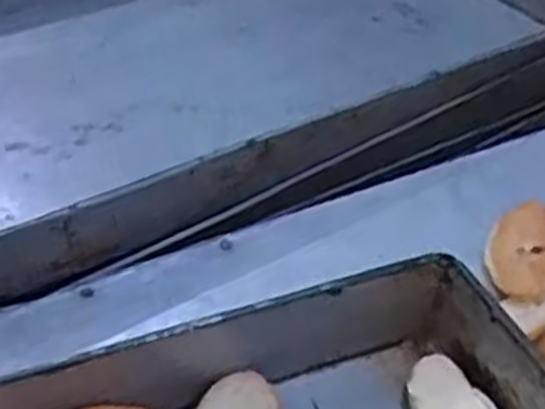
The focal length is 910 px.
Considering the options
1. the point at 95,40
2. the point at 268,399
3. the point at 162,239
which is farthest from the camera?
the point at 95,40

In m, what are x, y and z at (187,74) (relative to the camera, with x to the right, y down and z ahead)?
(-0.072, -0.109, 0.760)

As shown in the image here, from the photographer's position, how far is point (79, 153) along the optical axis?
0.677 m

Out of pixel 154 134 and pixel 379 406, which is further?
pixel 154 134

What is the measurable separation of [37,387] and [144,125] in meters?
0.318

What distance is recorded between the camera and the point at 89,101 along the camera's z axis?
698mm

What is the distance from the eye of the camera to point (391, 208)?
0.626 metres

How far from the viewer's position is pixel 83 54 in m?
0.758

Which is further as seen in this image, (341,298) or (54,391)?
(341,298)

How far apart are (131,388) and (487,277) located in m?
0.244

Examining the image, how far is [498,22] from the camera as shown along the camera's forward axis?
85.5 centimetres

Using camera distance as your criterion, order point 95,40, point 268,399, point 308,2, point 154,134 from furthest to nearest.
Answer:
point 308,2
point 95,40
point 154,134
point 268,399

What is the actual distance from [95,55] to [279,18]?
0.605 feet

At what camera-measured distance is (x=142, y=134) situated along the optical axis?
703mm

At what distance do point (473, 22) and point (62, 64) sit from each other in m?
0.382

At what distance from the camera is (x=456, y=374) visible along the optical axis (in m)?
0.499

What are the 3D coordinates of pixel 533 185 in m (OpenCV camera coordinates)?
(0.179, -0.013, 0.649)

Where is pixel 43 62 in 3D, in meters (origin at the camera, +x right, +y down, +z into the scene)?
(-0.191, -0.118, 0.742)

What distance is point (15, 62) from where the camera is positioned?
744mm

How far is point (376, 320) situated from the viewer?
508 mm

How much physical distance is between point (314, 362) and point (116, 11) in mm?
457

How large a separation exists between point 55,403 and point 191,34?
445 mm

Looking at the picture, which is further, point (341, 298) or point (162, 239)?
point (162, 239)
